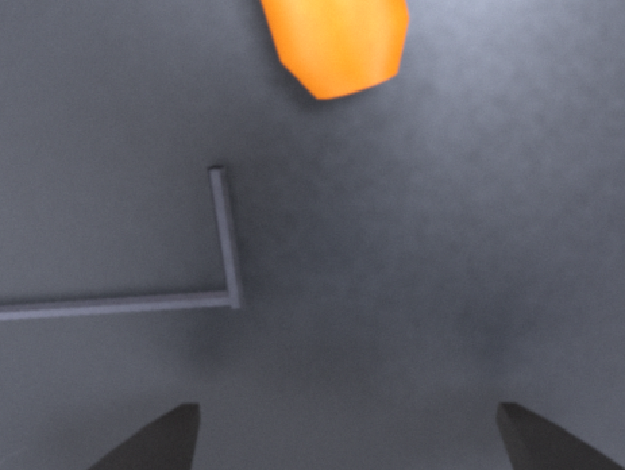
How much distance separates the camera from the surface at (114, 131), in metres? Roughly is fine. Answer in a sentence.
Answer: The surface at (114, 131) appears at a camera distance of 0.10 m.
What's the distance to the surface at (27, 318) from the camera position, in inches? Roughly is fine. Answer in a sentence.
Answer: The range from the camera to the surface at (27, 318) is 4 in.
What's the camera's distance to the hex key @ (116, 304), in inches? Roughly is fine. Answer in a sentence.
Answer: The z-distance from the camera to the hex key @ (116, 304) is 4 in.
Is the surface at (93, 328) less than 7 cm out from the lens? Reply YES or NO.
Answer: NO
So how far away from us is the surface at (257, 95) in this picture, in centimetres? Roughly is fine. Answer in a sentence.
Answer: Along the camera's viewing axis, the surface at (257, 95) is 10 cm out.
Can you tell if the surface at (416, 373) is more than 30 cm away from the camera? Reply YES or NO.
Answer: NO
